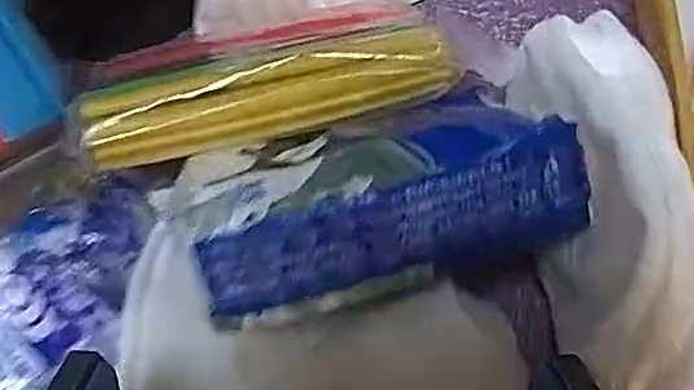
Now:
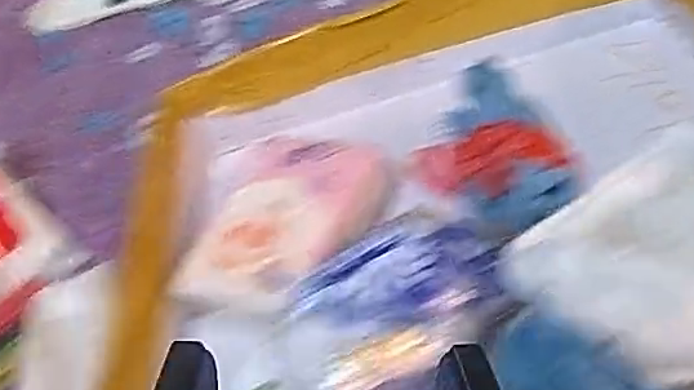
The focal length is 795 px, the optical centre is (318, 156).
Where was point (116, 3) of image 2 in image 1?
out of view
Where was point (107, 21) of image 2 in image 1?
out of view
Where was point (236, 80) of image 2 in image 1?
out of view
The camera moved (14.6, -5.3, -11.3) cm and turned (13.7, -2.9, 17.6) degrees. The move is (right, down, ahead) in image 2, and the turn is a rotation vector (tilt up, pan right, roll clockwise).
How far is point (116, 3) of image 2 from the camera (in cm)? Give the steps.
Match in image 1: out of view, so can't triangulate
Estimated depth ≈ 51.7 cm
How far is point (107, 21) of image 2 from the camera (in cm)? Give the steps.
Match in image 1: out of view, so can't triangulate
Estimated depth ≈ 51.3 cm
